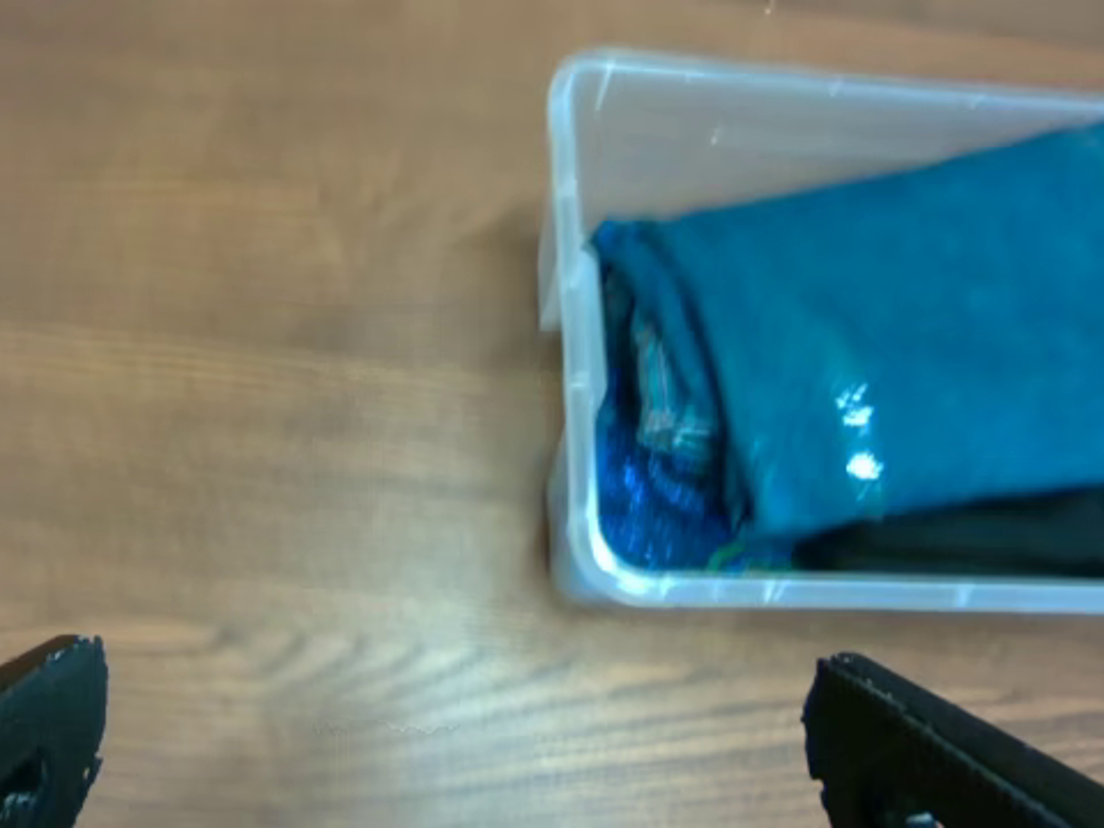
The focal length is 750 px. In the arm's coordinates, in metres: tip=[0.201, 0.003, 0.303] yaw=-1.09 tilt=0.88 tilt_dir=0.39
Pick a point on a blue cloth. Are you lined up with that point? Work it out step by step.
Blue cloth: at (928, 320)
Going straight down, the gripper lands at: (391, 731)
Offset right in the picture: about 0.233 m
Offset up in the picture: about 0.172 m
Picture right, in the arm's axes = (cos(yaw), sin(yaw)) = (cos(-1.09), sin(-1.09)) = (0.462, -0.887)
Picture up, in the arm's axes = (-sin(yaw), cos(yaw)) = (0.887, 0.462)
Move = offset right * picture right + offset up * picture up = 0.233 * (0.462, -0.887) + 0.172 * (0.887, 0.462) = (0.260, -0.127) m
Target = tip + move = (0.201, 0.003) + (0.260, -0.127) = (0.461, -0.124) m
Distance to move = sqrt(0.260^2 + (-0.127)^2) = 0.289 m
Lined up (within 0.02 m)? 0.289 >= 0.02, so no
